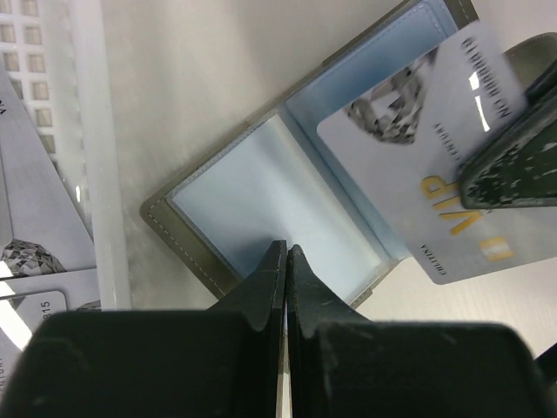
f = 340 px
The depth at the open card holder at 262,186 is 148 mm.
In camera coordinates, the table at 218,70 has a depth of 144 mm.
The estimated depth of the surface at 383,131 from the camera is 109 mm.
The distance between the lens and the surface at 231,272 is 149 mm.
The estimated depth of the surface at 267,148 from the camera is 147 mm.
The distance between the lens and the surface at 224,91 is 145 mm.
Checking the surface at 10,252 against the surface at 518,382, the one with less depth is the surface at 518,382.
The surface at 337,195 has a depth from the camera of 159 mm.
